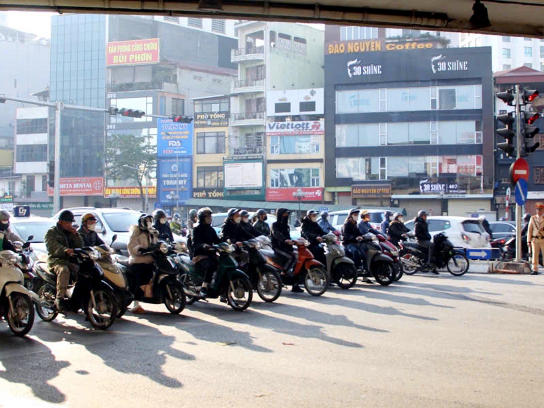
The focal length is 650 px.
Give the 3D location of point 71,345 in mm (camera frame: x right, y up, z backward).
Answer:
(-2437, -1716, -7967)

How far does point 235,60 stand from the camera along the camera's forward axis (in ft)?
183

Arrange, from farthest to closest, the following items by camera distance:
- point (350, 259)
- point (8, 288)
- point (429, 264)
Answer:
point (429, 264), point (350, 259), point (8, 288)

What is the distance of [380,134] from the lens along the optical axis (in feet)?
161

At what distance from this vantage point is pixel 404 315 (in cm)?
988

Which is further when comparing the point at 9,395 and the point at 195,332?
the point at 195,332

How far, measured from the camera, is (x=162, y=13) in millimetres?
9538

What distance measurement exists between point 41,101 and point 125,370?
18.4 metres

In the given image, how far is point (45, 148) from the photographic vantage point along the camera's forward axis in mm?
66799

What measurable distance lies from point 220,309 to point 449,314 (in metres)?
3.67

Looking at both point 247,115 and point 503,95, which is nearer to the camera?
point 503,95

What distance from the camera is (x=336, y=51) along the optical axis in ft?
177

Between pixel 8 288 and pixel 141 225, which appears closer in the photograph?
pixel 8 288

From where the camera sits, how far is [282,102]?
171ft

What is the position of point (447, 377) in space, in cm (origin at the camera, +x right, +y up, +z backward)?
(165, -163, -608)

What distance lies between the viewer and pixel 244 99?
55989 mm

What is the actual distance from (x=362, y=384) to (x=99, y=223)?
12.5 metres

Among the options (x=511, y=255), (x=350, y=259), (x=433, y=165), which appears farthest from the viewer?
(x=433, y=165)

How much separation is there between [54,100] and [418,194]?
4070 centimetres

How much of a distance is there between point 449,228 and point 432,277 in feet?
9.71

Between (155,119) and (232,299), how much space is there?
5224 centimetres

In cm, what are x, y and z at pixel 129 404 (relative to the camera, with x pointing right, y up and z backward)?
(-117, -166, -540)

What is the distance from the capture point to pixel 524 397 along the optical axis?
5451mm
